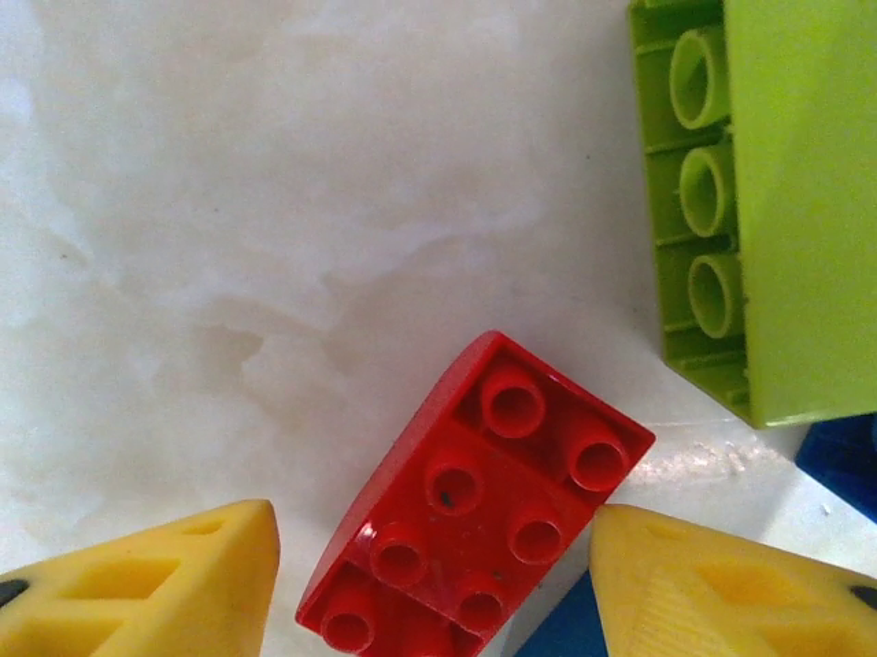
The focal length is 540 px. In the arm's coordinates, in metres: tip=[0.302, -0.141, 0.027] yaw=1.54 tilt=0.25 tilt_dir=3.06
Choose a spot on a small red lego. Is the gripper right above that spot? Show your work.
Small red lego: pixel (510, 455)
Going straight down, the gripper lands at: (434, 529)
Error right in the image ≈ 0.011 m
Error up in the image ≈ 0.017 m
Image right, in the arm's axes = (cos(yaw), sin(yaw)) = (cos(1.54), sin(1.54)) = (0.031, 1.000)
Image up, in the arm's axes = (-sin(yaw), cos(yaw)) = (-1.000, 0.031)
Move = error right × image right + error up × image up = 0.011 × (0.031, 1.000) + 0.017 × (-1.000, 0.031) = (-0.017, 0.012) m
New position = tip + move = (0.302, -0.141) + (-0.017, 0.012) = (0.285, -0.129) m
Distance to move = √((-0.017)² + 0.012²) = 0.021 m
Lined up (within 0.02 m)? 0.021 ≥ 0.02, so no
